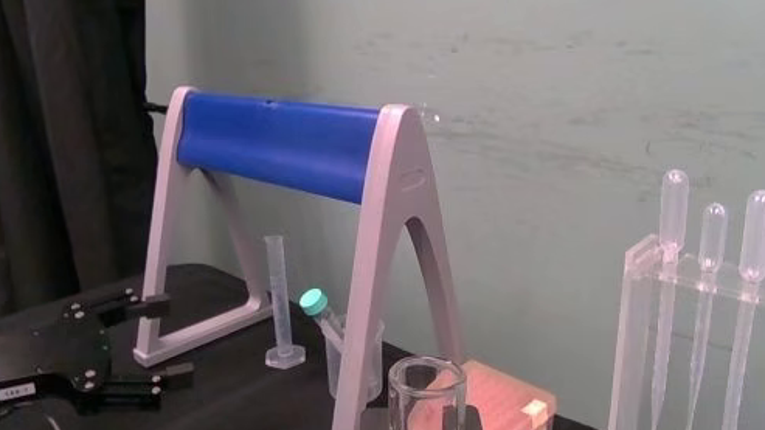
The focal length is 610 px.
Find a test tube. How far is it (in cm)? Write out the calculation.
Location: (286, 356)
Opposite edges: (284, 256), (285, 368)
Apparent size = sqrt((285 - 284)^2 + (368 - 256)^2) = 112 px
Real size: about 11.5 cm
Depth = focal length * real size / apparent size = 610 * 11.5 / 112 = 62.6 cm
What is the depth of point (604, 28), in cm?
68.0
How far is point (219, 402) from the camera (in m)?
0.561
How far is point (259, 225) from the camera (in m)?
1.268
